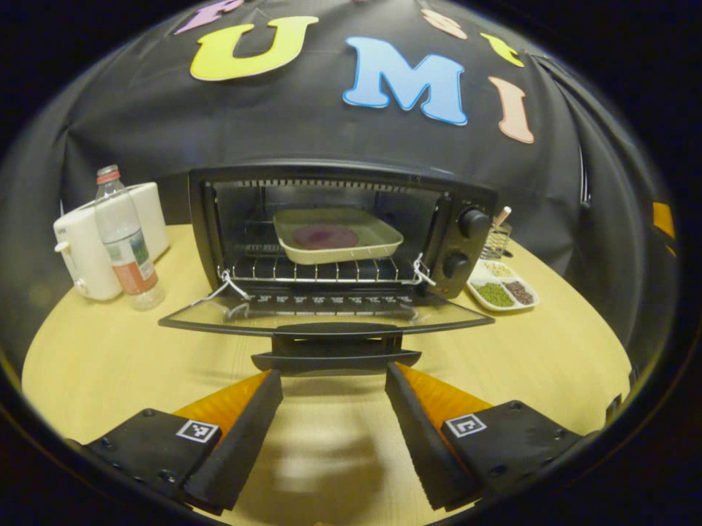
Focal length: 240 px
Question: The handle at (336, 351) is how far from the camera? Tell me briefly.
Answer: Roughly 146 mm.

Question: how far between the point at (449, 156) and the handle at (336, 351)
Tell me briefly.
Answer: About 652 mm, straight-line.

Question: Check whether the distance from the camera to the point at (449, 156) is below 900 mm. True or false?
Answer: True.

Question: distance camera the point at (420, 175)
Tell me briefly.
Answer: Its depth is about 227 mm.

